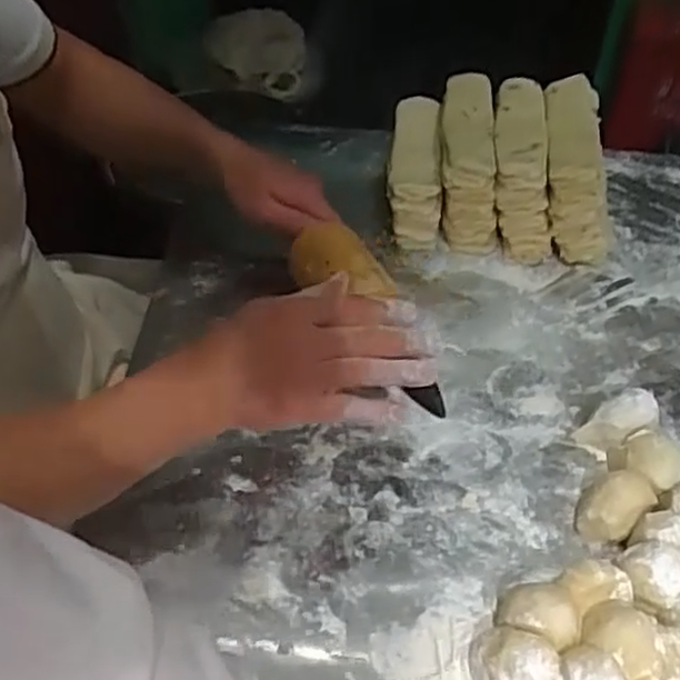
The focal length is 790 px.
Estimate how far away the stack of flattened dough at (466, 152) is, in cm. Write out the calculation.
Edges: (468, 73), (469, 253)
True size ≈ 19.7 cm
Size in the image = √((469 − 468)² + (253 − 73)²) = 180 px
Distance from the camera = focal length × true size ÷ size in the image = 790 × 19.7 ÷ 180 = 86.5 cm
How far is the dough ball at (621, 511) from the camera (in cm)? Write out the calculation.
Edges: (641, 474), (583, 540)
True size ≈ 7.1 cm
Size in the image = √((641 − 583)² + (540 − 474)²) = 88 px
Distance from the camera = focal length × true size ÷ size in the image = 790 × 7.1 ÷ 88 = 63.7 cm
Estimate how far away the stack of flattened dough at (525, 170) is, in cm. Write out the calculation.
Edges: (518, 77), (526, 264)
True size ≈ 20.4 cm
Size in the image = √((526 − 518)² + (264 − 77)²) = 187 px
Distance from the camera = focal length × true size ÷ size in the image = 790 × 20.4 ÷ 187 = 86.2 cm
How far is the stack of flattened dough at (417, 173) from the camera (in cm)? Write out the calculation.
Edges: (415, 96), (415, 252)
True size ≈ 17.1 cm
Size in the image = 252 − 96 = 156 px
Distance from the camera = focal length × true size ÷ size in the image = 790 × 17.1 ÷ 156 = 86.6 cm
